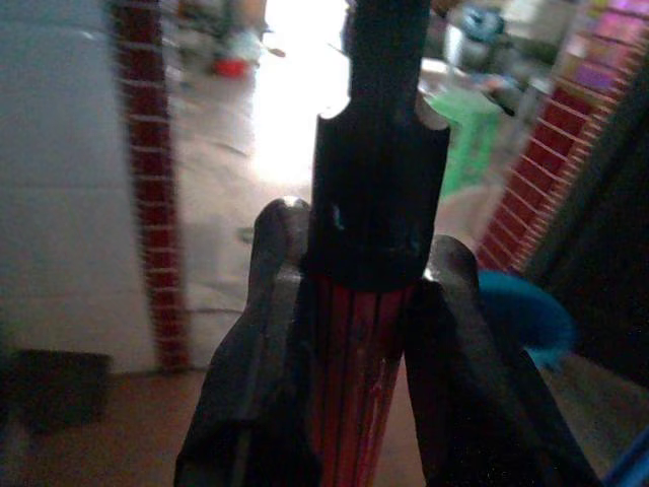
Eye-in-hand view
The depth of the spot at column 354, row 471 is 11 cm.
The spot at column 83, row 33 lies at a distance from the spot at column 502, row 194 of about 98 cm.
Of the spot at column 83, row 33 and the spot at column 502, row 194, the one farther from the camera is the spot at column 502, row 194.
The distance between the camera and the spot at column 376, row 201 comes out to 6 cm.
